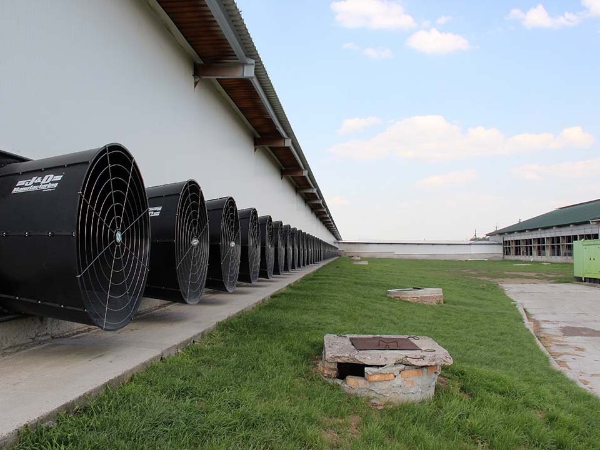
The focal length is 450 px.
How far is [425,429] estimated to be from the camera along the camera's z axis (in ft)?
10.6

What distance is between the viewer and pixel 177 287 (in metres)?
5.25

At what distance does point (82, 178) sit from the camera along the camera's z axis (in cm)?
330

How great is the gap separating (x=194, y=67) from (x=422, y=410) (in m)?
7.44

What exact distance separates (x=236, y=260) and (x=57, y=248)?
4829mm

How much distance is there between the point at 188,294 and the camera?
5576 millimetres

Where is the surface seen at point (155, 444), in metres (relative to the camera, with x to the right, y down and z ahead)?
(-0.78, 1.19, 2.44)

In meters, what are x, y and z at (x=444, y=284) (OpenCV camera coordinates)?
(5.38, 2.22, 16.62)

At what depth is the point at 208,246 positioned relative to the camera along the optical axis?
6447 millimetres

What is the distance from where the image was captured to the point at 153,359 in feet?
12.3

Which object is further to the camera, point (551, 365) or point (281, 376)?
point (551, 365)

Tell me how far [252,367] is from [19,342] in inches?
80.9

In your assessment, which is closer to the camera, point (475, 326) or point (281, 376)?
point (281, 376)

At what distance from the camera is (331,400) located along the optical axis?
11.4 ft

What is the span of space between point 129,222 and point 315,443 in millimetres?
2774

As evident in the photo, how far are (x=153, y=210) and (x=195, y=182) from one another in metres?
0.63

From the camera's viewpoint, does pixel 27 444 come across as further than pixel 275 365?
No

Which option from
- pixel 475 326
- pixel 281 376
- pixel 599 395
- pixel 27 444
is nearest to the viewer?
pixel 27 444

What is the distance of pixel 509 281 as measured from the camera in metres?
22.2

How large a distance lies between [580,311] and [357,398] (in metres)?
11.4

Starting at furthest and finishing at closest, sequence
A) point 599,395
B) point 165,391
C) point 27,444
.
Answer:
point 599,395 → point 165,391 → point 27,444

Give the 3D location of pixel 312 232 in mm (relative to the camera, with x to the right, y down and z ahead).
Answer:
(1038, 637, 36212)

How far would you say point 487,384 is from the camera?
13.9 feet
